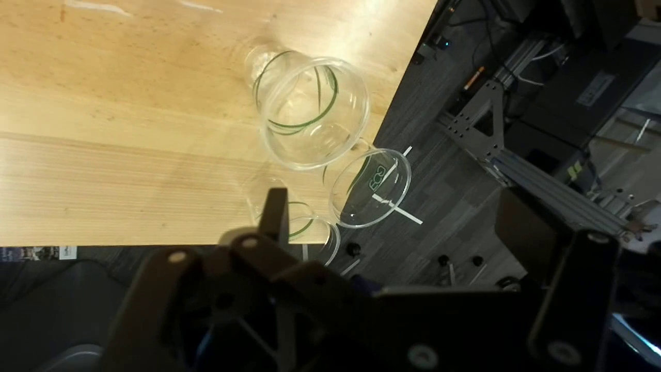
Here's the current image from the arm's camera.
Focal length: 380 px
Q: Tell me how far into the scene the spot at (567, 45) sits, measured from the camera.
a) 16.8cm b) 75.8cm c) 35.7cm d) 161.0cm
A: d)
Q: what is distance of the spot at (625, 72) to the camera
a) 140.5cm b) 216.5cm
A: a)
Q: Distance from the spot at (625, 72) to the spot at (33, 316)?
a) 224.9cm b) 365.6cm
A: a)
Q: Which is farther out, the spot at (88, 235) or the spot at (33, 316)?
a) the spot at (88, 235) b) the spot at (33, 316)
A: b)
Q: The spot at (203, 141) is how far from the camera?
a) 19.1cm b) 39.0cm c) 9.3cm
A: b)
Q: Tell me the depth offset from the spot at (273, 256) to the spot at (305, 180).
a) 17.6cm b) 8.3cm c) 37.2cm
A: c)
